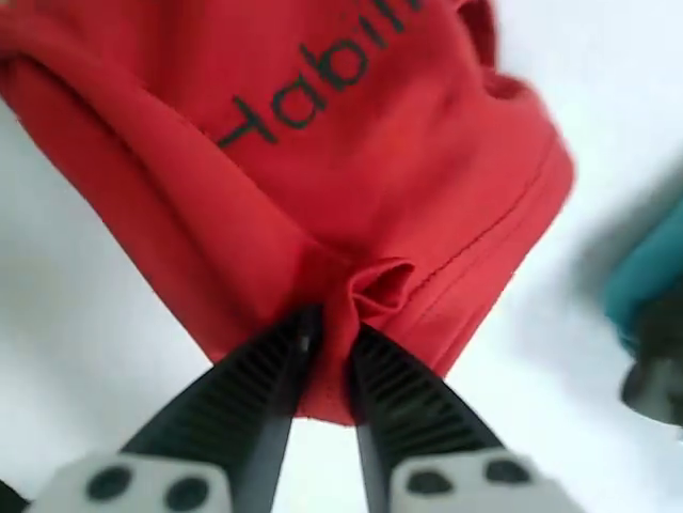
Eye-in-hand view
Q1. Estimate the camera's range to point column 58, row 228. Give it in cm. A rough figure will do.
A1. 19

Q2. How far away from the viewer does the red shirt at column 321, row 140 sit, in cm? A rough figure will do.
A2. 16

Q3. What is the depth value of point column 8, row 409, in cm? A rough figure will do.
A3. 21

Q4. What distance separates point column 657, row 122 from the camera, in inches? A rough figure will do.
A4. 7

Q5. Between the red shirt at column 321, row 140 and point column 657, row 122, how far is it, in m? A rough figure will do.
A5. 0.12

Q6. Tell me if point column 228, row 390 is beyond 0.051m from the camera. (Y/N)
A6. Y

